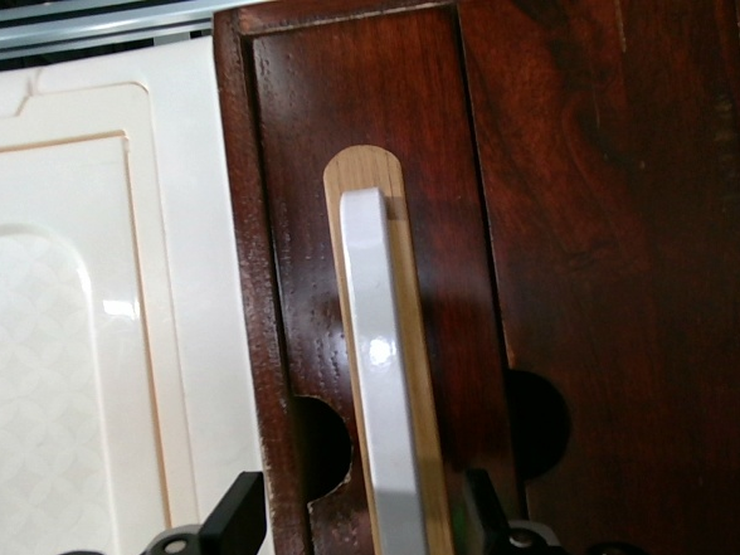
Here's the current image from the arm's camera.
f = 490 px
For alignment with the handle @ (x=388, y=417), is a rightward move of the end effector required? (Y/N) Y
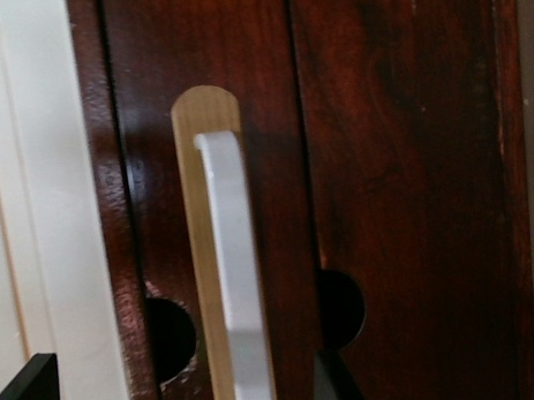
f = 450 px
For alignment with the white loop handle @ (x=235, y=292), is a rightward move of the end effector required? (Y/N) Y
